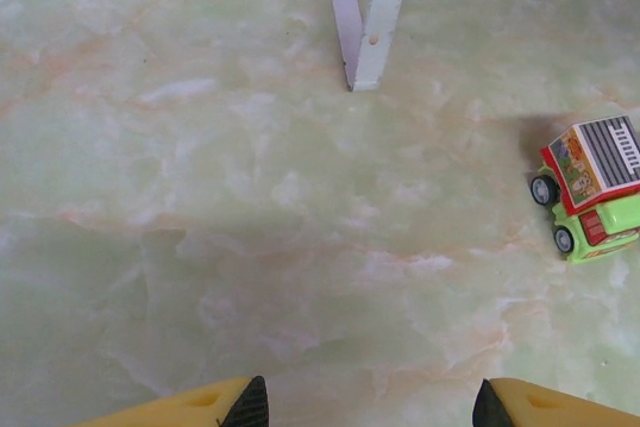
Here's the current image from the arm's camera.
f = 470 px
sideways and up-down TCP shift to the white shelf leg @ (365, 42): 0.2 inches left, 1.9 inches up.
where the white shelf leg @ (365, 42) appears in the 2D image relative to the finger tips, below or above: Above.
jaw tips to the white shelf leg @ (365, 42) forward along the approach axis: 4.5 inches.
